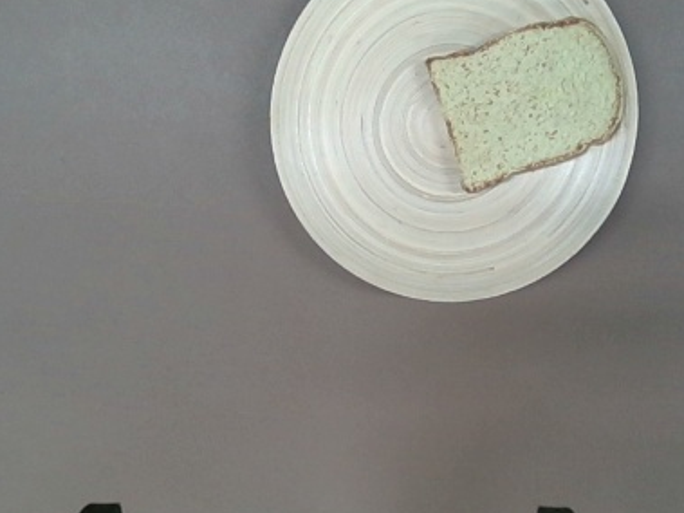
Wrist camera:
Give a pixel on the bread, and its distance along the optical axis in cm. (529, 102), 56.7 centimetres
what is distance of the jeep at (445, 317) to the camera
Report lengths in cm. Not found.
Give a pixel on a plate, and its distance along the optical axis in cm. (369, 150), 61.4 centimetres
